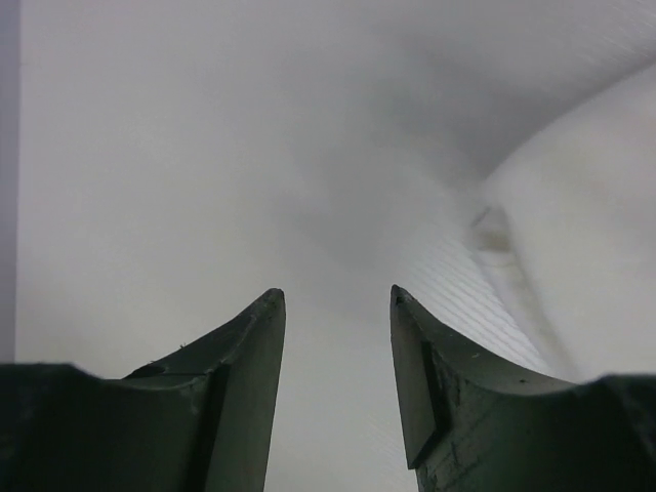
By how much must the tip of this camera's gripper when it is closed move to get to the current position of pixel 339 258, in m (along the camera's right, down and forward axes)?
(0.003, -0.012, 0.072)

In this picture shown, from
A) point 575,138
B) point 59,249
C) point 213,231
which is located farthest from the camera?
point 59,249

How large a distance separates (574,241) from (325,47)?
140mm

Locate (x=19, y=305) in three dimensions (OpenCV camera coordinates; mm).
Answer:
(-310, 59, 392)

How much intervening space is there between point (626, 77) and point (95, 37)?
0.270 m

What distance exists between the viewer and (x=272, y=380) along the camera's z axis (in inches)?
4.79

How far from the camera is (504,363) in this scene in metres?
0.080

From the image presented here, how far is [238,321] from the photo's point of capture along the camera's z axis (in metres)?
0.107

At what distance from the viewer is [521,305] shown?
0.190 meters

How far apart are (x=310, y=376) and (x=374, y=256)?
103mm

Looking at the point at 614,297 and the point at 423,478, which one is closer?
the point at 423,478

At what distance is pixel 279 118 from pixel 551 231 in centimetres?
14.0

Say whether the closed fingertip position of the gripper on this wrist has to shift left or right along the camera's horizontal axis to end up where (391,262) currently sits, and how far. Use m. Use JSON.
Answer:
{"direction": "right", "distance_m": 0.029}

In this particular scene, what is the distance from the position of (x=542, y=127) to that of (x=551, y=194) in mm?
28

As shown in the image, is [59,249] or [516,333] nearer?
[516,333]

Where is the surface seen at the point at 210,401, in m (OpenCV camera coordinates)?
(-0.020, 0.025, 0.065)

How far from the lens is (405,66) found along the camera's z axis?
0.172 m

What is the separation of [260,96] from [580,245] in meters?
0.166

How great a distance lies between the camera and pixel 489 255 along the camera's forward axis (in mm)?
187

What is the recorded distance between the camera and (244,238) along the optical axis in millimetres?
244

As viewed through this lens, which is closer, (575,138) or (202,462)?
(202,462)

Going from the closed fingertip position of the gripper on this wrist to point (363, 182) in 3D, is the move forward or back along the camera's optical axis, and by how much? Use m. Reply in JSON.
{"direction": "forward", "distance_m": 0.051}

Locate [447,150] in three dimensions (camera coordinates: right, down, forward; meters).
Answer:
(0.051, -0.043, 0.178)

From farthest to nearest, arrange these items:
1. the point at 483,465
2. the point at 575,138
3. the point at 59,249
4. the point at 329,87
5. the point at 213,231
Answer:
1. the point at 59,249
2. the point at 213,231
3. the point at 329,87
4. the point at 575,138
5. the point at 483,465

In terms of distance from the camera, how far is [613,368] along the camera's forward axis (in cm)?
18.3

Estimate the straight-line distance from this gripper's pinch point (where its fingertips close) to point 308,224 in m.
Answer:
0.080

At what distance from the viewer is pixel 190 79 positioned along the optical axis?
0.716ft
